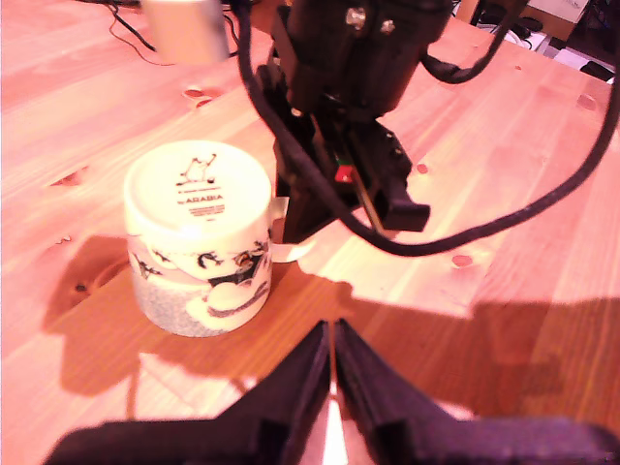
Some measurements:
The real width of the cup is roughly 3 inches.
